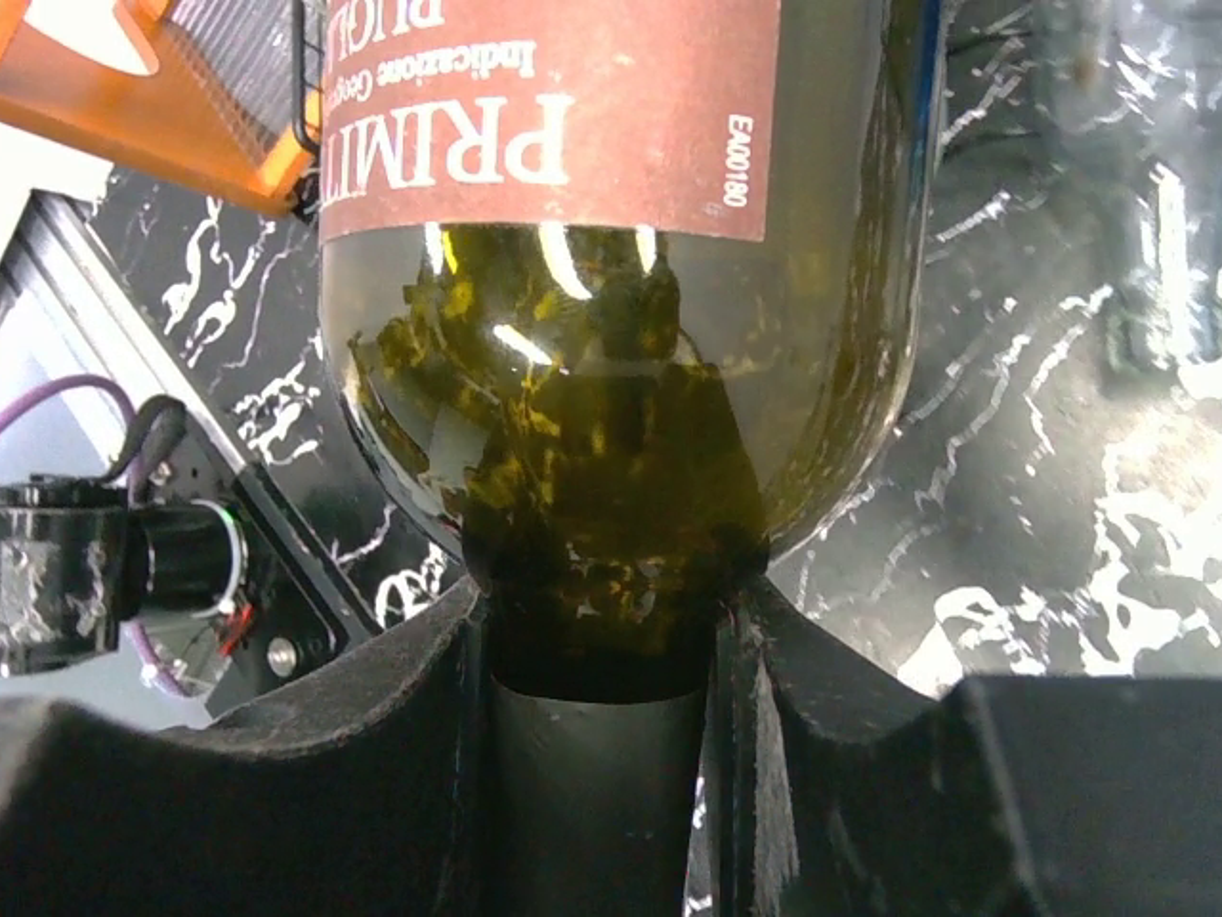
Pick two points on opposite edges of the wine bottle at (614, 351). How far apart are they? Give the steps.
Real size ≈ 6.7 cm
Edge pixels: (327, 351), (911, 351)
Size in pixels = 911 - 327 = 584 px
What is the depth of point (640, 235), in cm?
7.2
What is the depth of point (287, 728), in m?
0.068
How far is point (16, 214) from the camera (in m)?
0.579
